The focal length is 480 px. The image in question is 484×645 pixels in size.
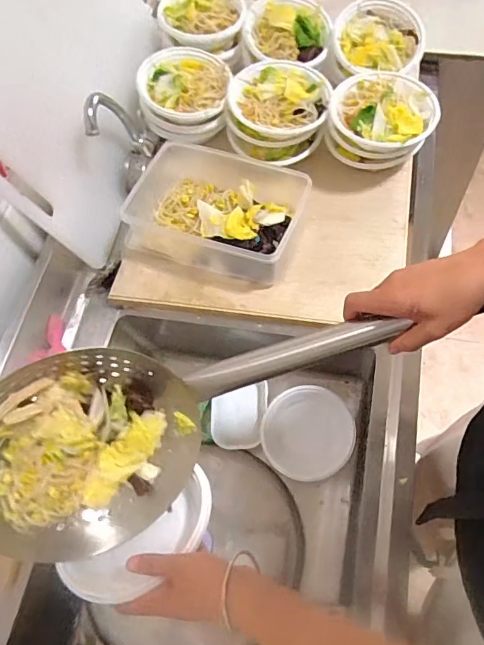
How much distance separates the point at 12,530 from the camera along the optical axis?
0.467 metres

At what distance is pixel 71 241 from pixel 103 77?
40.8cm

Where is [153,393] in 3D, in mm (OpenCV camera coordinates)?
(-89, 74, 511)

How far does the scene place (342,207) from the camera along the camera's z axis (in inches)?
31.35

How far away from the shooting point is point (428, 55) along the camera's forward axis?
0.885 meters

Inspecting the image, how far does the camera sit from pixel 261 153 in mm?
825

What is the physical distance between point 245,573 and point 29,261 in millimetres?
602

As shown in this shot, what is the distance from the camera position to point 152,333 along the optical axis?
0.803m

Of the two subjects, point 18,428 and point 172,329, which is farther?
point 172,329

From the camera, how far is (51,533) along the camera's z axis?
1.601ft

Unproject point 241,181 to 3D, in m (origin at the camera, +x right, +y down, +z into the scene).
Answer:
(0.005, -0.231, 0.798)

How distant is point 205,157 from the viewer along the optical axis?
0.782 meters

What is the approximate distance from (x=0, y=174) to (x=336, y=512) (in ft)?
2.275

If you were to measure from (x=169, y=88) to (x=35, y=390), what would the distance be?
595mm

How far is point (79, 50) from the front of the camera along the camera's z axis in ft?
3.076

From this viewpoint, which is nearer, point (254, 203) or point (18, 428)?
point (18, 428)

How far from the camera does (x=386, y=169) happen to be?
0.785 metres

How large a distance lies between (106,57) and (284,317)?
0.620m

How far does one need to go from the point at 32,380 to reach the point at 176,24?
734mm

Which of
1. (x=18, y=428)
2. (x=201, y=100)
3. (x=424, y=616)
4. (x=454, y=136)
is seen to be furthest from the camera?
(x=454, y=136)

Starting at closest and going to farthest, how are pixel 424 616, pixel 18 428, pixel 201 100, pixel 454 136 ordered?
pixel 18 428 → pixel 424 616 → pixel 201 100 → pixel 454 136

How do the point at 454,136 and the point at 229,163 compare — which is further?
the point at 454,136

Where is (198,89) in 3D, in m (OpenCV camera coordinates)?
(-0.067, -0.394, 0.835)
